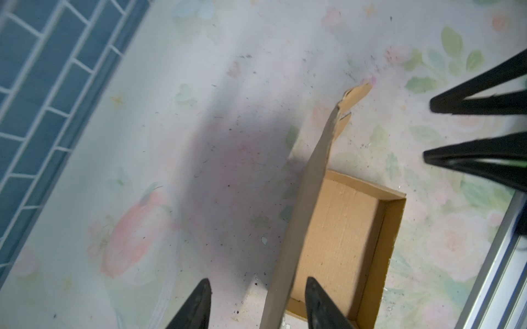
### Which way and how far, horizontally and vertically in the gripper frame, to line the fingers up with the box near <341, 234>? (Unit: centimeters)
Go 14.2 cm right and 12.3 cm down.

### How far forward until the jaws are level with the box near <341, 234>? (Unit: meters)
Looks like 0.169 m.

